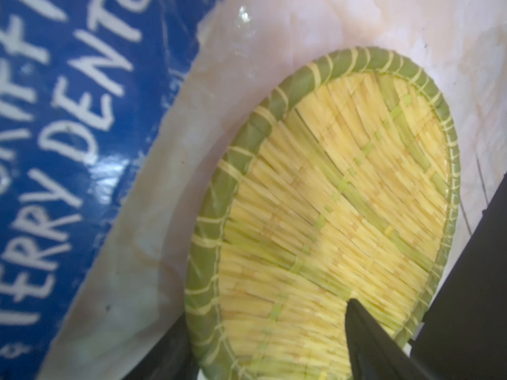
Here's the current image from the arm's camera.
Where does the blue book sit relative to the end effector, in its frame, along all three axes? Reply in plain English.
To get to the blue book: 1.8 inches to the left, 2.9 inches up and 0.7 inches back.
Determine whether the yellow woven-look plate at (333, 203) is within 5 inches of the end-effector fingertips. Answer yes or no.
yes
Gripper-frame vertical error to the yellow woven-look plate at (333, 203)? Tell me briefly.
Go 1.0 inches up.
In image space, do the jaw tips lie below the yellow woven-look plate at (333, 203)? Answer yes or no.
Yes.
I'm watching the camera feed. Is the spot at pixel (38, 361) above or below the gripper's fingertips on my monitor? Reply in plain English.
In the picture, the spot at pixel (38, 361) is below the gripper's fingertips.
